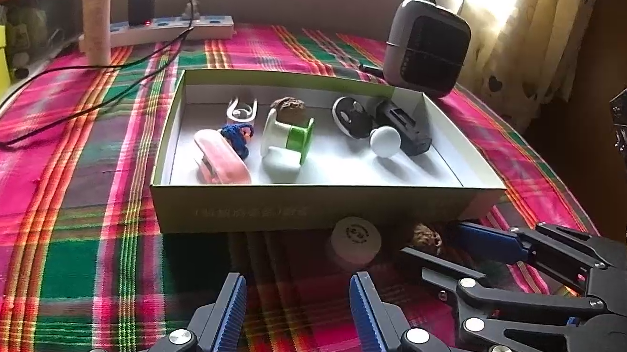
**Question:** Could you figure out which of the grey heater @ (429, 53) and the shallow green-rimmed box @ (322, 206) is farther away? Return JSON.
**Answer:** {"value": "grey heater"}

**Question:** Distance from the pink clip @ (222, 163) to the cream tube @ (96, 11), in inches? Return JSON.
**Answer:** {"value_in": 11.3}

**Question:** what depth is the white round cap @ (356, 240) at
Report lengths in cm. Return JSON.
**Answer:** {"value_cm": 14.9}

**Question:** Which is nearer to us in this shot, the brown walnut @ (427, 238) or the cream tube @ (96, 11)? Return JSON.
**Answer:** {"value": "brown walnut"}

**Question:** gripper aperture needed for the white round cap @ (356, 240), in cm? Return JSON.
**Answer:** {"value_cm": 2.6}

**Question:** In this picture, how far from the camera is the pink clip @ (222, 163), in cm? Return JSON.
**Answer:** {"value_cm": 15.8}

